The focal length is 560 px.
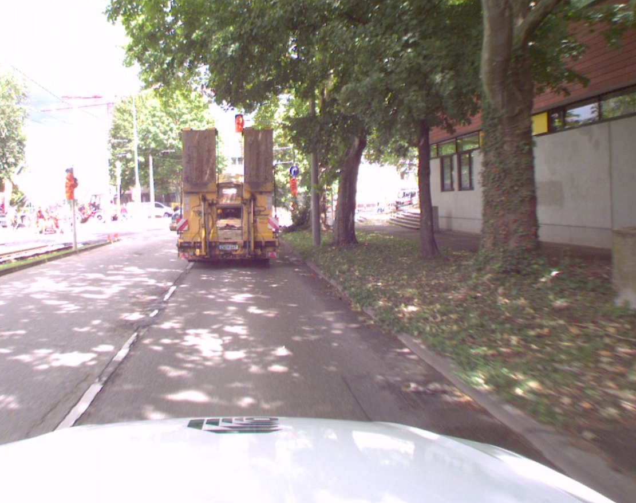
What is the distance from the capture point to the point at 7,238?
1110 inches

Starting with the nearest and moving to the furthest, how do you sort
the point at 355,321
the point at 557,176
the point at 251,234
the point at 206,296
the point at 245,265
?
the point at 355,321
the point at 206,296
the point at 251,234
the point at 245,265
the point at 557,176

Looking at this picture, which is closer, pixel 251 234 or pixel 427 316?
pixel 427 316

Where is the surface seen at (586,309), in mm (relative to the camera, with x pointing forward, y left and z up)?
(6715, -2829, -596)

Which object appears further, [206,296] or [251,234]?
[251,234]

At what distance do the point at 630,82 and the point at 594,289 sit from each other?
29.3ft

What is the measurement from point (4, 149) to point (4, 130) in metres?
2.05

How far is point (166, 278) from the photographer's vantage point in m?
11.9

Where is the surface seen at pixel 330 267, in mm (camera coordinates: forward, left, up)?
(12426, -150, -331)

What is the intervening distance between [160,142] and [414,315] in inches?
2079

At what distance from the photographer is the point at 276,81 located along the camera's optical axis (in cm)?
1112

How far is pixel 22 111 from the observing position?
202ft

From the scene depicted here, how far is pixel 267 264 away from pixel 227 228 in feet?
9.03

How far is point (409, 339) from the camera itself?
6.27 meters

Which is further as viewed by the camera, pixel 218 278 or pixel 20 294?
pixel 218 278

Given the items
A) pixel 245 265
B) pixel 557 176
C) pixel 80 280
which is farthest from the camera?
pixel 557 176

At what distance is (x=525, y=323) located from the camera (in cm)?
652

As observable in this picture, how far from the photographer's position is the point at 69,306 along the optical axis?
8268 mm

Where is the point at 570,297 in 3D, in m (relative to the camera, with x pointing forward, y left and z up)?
(7.15, -2.84, -0.50)

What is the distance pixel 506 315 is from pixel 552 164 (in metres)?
12.3

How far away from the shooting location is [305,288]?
10678 millimetres

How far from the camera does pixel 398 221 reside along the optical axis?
3431 cm

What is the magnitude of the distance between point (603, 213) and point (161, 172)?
4878 cm
